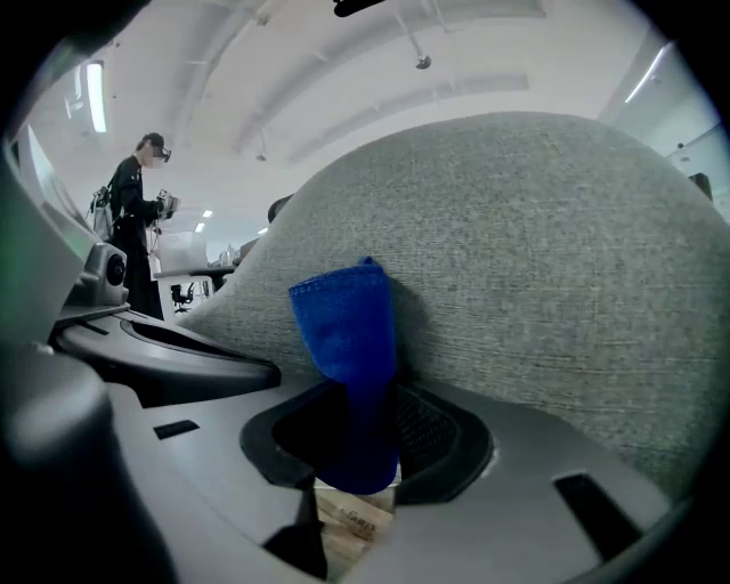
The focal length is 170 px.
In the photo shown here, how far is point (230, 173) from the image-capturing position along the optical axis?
3115mm

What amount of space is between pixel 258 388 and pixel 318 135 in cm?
466.6

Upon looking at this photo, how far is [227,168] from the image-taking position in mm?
2901

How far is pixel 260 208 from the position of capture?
473.8 centimetres

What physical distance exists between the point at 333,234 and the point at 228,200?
6077mm

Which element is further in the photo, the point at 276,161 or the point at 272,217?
the point at 276,161

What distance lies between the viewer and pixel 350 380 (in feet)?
0.298

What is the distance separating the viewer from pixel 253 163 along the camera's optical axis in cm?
312.6

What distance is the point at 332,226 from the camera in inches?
4.49

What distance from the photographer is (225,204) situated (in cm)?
395.2

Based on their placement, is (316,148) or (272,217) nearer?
(272,217)

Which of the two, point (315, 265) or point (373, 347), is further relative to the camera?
point (315, 265)

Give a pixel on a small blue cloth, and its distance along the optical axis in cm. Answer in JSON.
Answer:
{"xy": [342, 331], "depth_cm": 9.3}

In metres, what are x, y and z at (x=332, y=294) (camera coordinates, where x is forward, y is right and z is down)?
(0.094, -0.019, 0.002)

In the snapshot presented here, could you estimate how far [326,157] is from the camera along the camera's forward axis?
3712 mm

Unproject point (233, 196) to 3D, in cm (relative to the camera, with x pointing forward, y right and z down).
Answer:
(384.6, -381.4, -271.5)

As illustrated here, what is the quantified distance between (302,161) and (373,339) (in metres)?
5.174

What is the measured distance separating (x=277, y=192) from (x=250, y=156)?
1530mm
